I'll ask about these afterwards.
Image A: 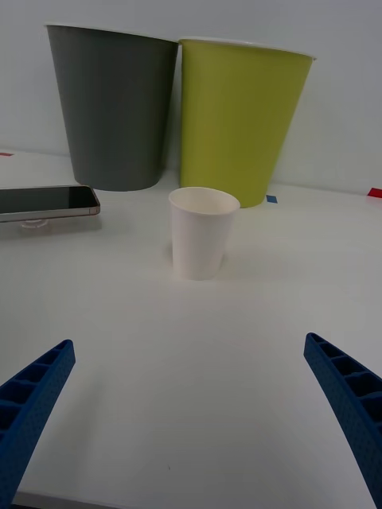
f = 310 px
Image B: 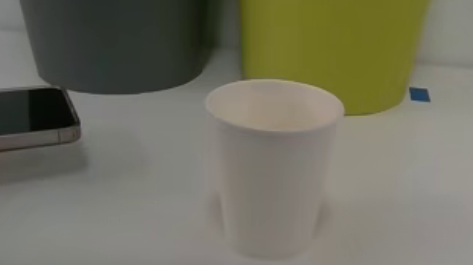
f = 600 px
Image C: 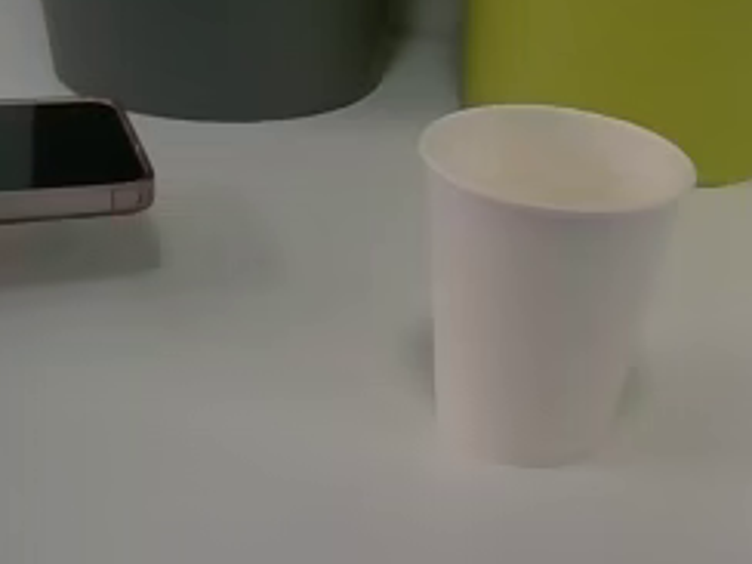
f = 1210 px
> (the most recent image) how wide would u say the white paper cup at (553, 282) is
approximately 5.9 centimeters
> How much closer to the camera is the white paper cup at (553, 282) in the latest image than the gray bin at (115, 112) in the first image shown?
16.5 centimeters
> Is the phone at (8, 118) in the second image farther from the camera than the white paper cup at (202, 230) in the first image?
yes
